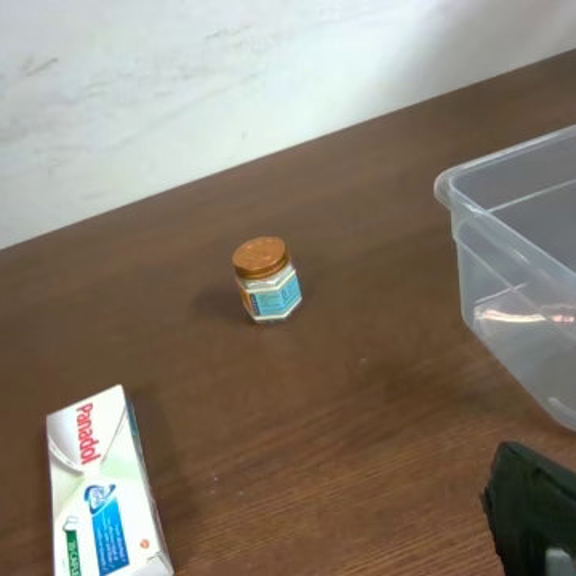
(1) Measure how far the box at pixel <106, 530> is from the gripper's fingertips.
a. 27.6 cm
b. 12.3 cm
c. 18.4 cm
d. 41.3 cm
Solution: c
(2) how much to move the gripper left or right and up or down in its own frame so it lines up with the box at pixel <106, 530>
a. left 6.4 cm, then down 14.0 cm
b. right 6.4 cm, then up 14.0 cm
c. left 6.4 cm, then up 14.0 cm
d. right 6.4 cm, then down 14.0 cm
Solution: a
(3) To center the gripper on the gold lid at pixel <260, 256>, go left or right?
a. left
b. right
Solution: b
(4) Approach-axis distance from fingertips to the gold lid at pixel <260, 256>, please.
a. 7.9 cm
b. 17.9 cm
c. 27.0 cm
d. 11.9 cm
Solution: c
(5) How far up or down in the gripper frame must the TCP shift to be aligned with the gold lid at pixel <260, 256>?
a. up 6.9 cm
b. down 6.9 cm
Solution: b
